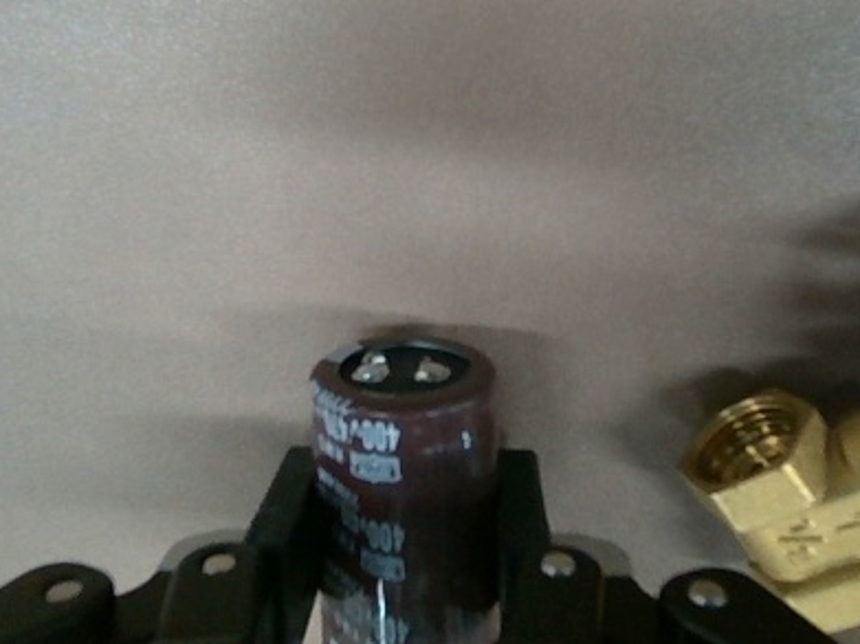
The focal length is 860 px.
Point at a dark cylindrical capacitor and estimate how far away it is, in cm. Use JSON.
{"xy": [403, 405], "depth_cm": 12.5}
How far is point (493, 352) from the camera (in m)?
0.159
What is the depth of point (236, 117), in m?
0.151
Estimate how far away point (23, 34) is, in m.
0.148
